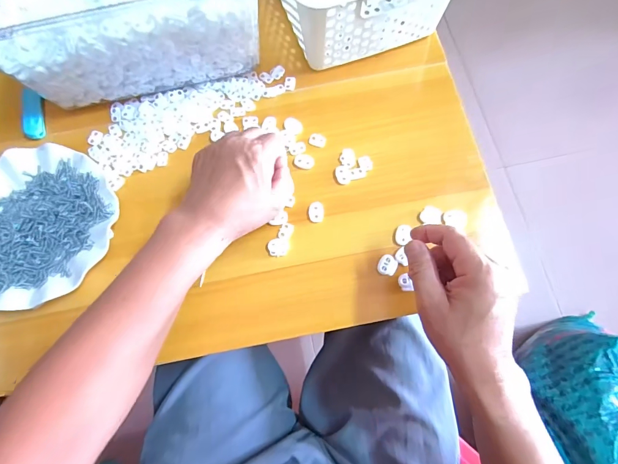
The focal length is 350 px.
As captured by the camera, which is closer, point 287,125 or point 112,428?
point 112,428

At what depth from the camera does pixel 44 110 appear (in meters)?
0.449

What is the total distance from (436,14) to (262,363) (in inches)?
19.56

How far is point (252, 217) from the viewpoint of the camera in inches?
12.93

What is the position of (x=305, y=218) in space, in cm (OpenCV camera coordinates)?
(-0.4, -1.5, 40.3)

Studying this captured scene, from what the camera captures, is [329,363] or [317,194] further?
[329,363]

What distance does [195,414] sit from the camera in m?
0.417

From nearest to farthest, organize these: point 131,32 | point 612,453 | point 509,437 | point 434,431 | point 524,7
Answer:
point 509,437
point 131,32
point 434,431
point 612,453
point 524,7

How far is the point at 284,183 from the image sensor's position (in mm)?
367

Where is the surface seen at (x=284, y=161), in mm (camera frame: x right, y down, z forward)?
(-27, -76, 378)

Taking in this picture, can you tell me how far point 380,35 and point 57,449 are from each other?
50.6 cm

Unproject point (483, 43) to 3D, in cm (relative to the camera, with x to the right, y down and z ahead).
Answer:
(58.2, -62.9, 117.4)

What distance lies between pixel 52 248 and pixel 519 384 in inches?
18.74

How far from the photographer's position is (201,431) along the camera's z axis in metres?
0.411

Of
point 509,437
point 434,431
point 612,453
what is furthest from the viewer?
point 612,453

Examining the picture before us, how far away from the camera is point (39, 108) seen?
0.447 metres

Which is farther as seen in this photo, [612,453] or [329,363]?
[612,453]

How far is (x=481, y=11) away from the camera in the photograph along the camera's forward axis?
113.7cm

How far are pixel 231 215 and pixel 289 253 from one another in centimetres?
10.2

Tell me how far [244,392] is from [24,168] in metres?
0.375

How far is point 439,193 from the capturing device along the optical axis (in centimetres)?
40.2

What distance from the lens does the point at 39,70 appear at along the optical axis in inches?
14.39

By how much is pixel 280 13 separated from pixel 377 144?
0.790 ft
